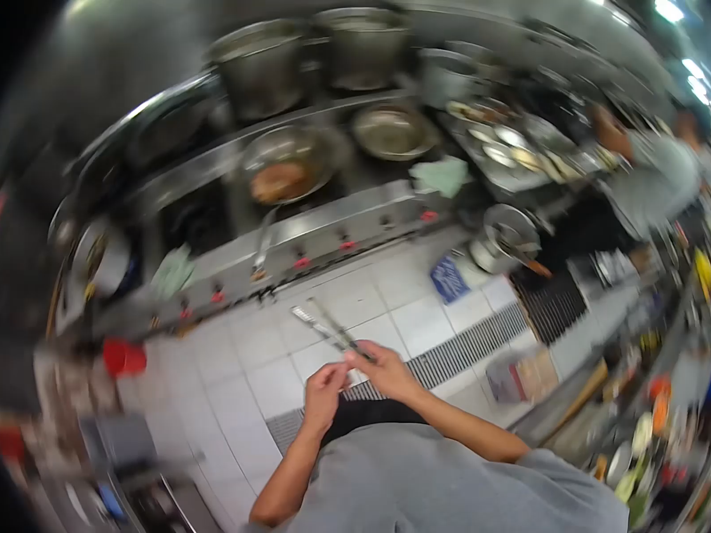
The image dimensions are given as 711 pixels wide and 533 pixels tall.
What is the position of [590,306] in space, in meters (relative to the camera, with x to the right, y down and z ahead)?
(1.749, 0.283, 1.461)

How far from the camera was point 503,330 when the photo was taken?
149.5cm

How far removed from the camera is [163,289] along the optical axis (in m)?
0.766

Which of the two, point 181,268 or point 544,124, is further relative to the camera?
point 544,124

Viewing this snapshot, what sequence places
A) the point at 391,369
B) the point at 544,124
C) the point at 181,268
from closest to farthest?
the point at 391,369
the point at 181,268
the point at 544,124

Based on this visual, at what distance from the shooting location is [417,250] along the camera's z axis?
1531mm

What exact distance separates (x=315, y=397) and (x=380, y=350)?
0.451 ft

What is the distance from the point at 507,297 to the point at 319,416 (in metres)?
1.571

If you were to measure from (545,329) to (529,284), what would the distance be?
1.111 feet

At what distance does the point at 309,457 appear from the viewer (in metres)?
0.371

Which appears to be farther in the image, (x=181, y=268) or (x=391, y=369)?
(x=181, y=268)

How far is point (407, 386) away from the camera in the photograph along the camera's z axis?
39.1 centimetres

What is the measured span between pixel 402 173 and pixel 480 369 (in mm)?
1153

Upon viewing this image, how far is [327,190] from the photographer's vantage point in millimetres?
857

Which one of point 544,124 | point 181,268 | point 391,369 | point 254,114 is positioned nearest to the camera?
point 391,369

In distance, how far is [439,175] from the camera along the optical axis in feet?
3.033

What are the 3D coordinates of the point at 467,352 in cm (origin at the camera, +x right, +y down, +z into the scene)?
(63.6, 49.2, 142.0)

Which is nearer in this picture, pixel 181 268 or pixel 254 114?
pixel 181 268

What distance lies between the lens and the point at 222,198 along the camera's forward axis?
2.894 ft

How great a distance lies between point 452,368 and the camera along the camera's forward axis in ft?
4.530

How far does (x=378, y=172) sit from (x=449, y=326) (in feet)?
3.293

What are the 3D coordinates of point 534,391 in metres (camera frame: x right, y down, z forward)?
(0.876, 0.616, 1.032)

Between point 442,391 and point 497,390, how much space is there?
0.327 meters
